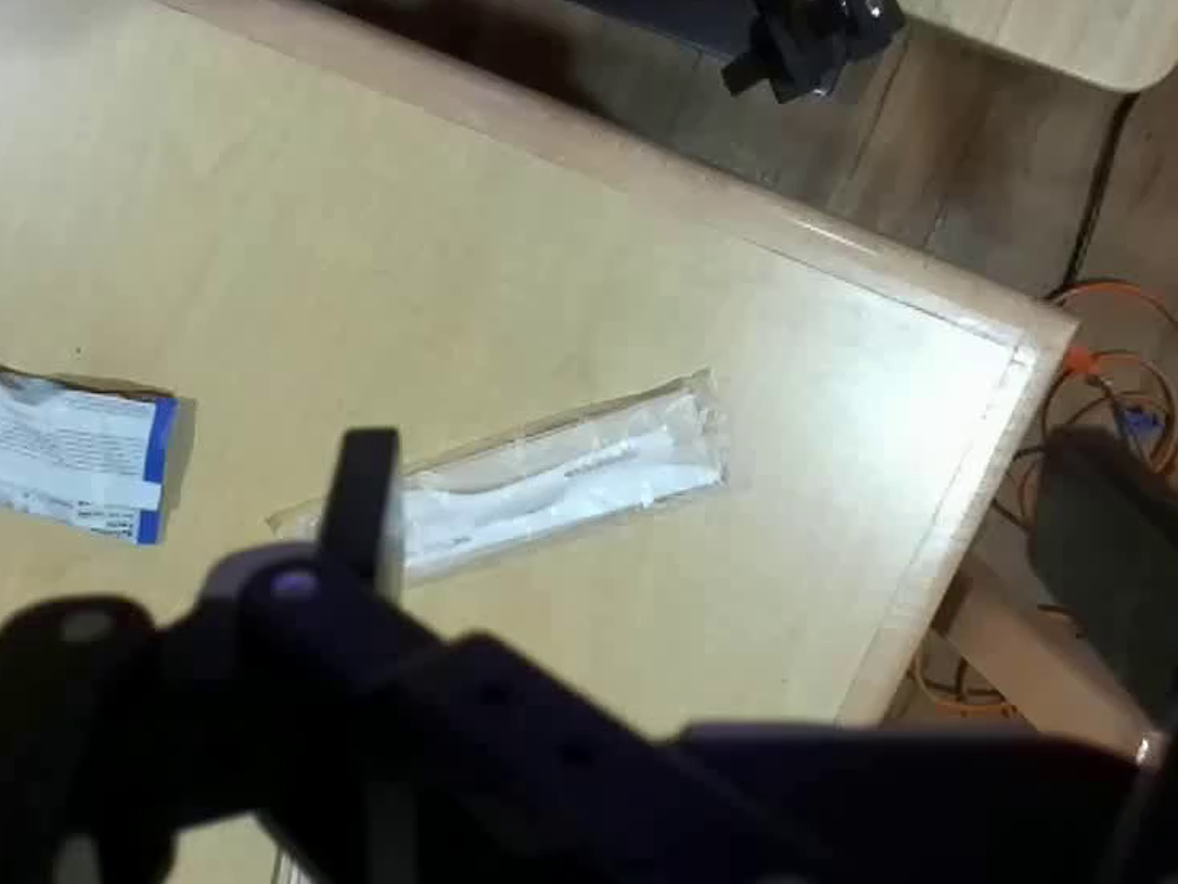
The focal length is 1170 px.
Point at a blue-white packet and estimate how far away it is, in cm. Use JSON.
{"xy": [42, 445], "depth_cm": 52.0}
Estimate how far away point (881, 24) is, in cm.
44.3
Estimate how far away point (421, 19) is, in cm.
129.9
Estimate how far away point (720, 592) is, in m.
0.54
